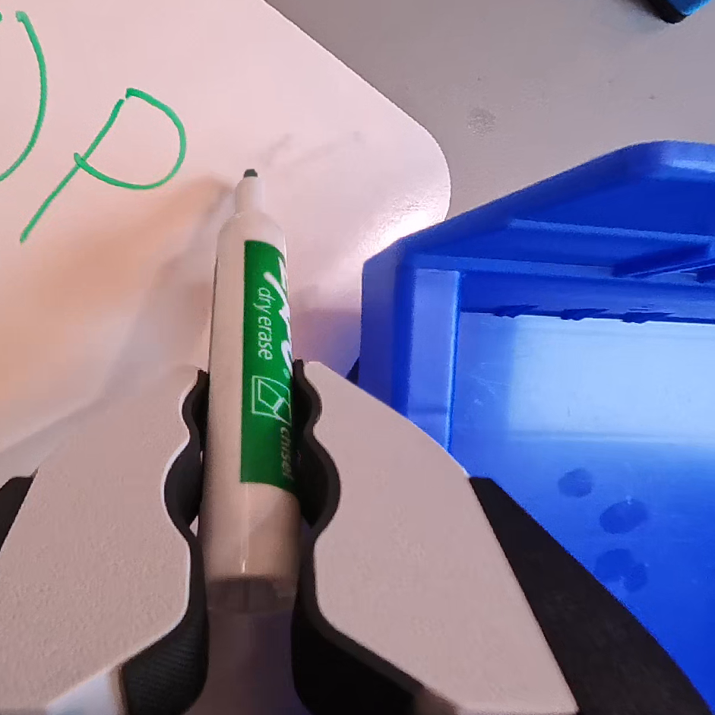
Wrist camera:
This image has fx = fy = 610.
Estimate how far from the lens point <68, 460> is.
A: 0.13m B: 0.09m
B
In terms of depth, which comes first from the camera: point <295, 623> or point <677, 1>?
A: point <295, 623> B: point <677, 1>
A
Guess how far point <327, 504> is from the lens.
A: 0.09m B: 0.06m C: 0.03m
A
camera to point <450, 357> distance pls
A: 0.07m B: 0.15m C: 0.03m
B
